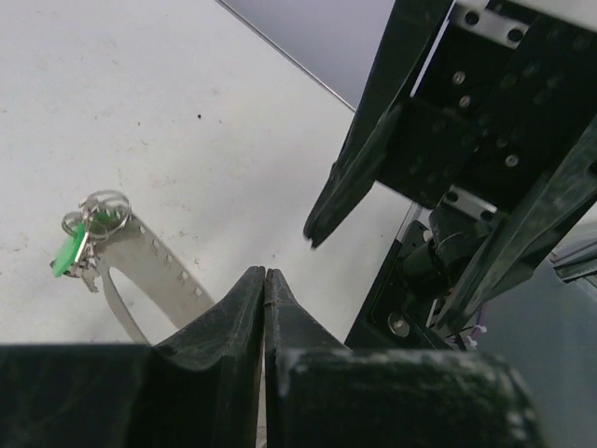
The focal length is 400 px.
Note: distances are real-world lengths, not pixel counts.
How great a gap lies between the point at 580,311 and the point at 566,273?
66 millimetres

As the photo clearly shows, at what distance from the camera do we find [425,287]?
493mm

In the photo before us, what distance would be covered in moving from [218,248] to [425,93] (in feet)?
0.919

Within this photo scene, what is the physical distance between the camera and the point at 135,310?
35.2cm

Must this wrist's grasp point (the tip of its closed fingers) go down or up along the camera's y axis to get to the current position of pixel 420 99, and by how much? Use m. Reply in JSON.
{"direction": "up", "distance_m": 0.082}

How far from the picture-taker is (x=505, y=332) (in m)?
0.571

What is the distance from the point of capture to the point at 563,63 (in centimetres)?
17.2

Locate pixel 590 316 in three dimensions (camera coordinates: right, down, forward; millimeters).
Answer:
(493, 157, 697)

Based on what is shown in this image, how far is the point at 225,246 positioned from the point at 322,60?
1.488 ft

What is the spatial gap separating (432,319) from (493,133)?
14.52 inches

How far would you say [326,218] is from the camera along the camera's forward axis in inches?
6.59

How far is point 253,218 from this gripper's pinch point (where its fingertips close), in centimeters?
32.3

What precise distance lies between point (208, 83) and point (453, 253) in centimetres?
38.7

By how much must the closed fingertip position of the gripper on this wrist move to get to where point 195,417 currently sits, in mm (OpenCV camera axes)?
(-1, 5, -100)

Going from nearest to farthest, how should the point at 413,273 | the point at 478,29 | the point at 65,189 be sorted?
1. the point at 478,29
2. the point at 65,189
3. the point at 413,273

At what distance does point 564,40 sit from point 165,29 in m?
0.547

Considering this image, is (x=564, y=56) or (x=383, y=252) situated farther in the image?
(x=383, y=252)

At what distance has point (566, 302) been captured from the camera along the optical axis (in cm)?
68.5

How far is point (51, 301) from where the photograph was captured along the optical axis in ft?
1.062

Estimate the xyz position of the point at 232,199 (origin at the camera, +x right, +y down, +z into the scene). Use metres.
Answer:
(-0.077, -0.029, 0.469)

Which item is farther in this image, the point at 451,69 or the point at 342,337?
the point at 342,337

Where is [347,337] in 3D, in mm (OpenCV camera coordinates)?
(53, 124, 444)

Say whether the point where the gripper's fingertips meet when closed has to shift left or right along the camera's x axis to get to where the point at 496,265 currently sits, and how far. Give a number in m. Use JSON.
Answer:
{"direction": "right", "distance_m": 0.087}

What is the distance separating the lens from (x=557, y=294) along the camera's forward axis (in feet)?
2.239

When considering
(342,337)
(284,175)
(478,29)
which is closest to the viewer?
(478,29)

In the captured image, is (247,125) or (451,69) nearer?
(451,69)

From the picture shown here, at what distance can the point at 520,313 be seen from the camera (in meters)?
0.609
